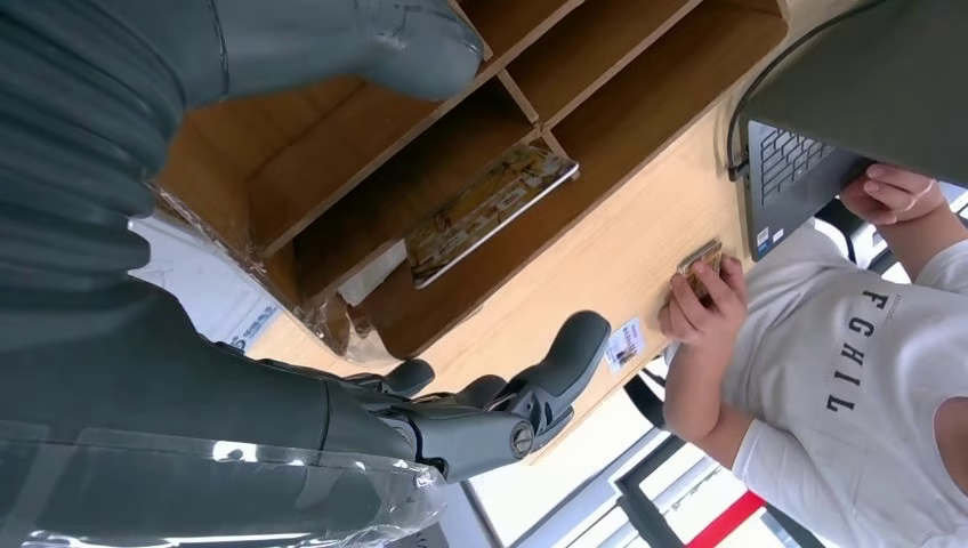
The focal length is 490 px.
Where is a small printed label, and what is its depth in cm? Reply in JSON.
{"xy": [627, 341], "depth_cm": 58.0}
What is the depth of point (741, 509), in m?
1.29
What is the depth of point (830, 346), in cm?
73.7
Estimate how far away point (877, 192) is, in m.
0.56
